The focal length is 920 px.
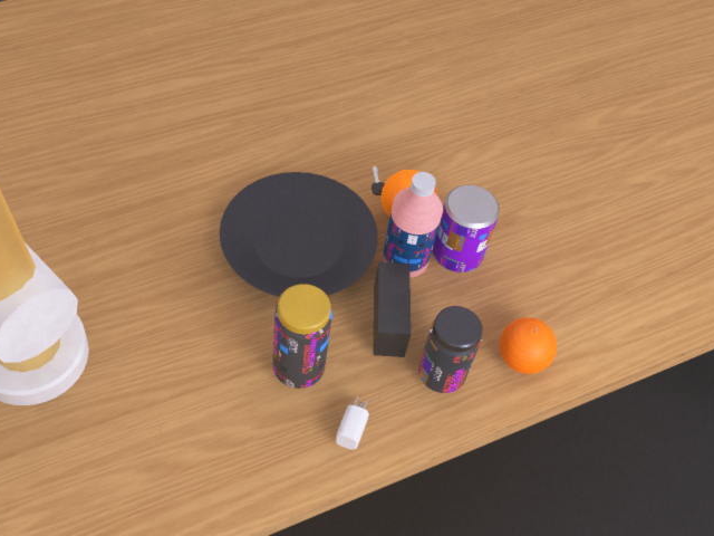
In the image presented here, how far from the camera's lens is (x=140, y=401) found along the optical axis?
1.14 metres

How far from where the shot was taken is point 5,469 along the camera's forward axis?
107.1 cm

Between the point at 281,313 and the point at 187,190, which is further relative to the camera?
the point at 187,190

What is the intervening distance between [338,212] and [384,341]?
23.6cm

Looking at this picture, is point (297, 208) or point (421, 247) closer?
point (421, 247)

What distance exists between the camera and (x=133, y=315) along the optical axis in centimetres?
120.6

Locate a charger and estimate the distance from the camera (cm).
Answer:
(353,426), 110.9 cm

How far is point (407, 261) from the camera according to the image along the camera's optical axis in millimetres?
1251

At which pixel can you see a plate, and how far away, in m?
(298, 233), 1.303 m

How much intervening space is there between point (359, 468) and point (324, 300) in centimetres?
21.3

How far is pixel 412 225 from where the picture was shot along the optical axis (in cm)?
118.6

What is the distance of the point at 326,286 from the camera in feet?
4.08

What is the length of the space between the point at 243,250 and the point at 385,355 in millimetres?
246

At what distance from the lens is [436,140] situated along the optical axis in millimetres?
1437

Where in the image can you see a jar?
(301, 335)

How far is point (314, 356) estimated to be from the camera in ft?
3.62

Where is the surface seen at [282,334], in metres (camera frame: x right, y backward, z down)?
(-0.086, -1.071, 0.077)

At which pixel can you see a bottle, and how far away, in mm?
(413, 225), 1186 mm

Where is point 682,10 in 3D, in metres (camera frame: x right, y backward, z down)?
(0.585, -1.675, -0.463)

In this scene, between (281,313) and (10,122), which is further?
(10,122)

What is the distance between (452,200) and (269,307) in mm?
283
